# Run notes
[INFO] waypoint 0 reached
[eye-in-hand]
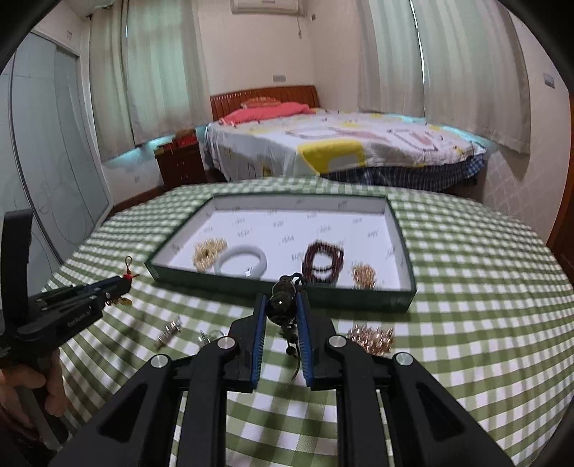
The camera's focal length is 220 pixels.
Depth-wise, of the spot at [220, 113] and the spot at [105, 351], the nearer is the spot at [105, 351].
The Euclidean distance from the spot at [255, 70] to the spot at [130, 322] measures 110.8 inches.
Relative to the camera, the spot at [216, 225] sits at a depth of 15.0 inches.
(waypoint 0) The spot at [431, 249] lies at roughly 10.3 inches from the camera.
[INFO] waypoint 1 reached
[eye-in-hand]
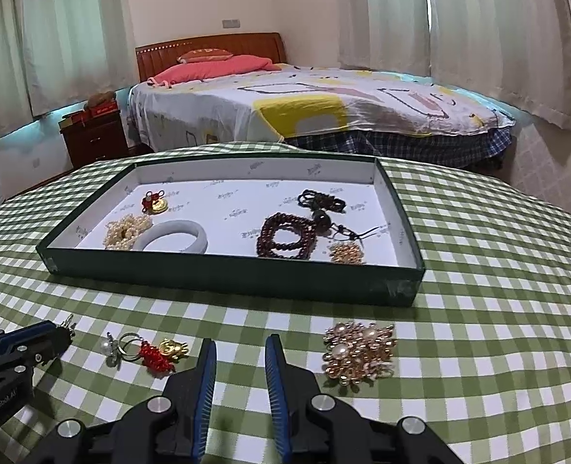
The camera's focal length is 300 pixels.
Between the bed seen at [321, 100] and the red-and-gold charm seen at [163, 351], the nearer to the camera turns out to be the red-and-gold charm.
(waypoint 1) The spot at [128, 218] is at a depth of 10.7 inches.
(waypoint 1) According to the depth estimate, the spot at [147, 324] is 7.2 inches from the camera.
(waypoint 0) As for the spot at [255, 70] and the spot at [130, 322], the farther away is the spot at [255, 70].
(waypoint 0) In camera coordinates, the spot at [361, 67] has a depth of 57.5 inches.
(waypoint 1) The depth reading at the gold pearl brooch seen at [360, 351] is 5.9 inches.
